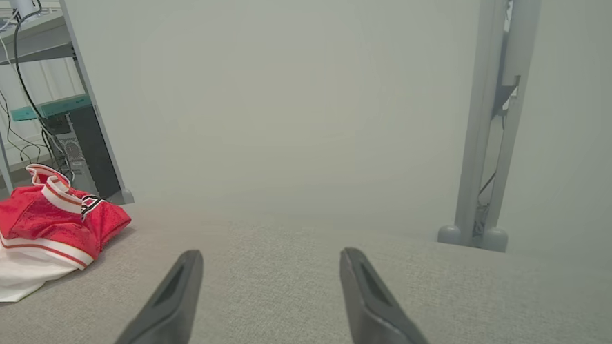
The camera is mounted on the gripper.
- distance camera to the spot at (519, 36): 56.3 centimetres
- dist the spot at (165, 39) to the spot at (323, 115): 41.3 centimetres
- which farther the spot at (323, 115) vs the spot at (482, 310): the spot at (323, 115)
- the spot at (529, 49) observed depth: 56.0 centimetres
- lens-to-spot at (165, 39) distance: 79.4 centimetres
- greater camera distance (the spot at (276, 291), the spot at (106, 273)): the spot at (106, 273)
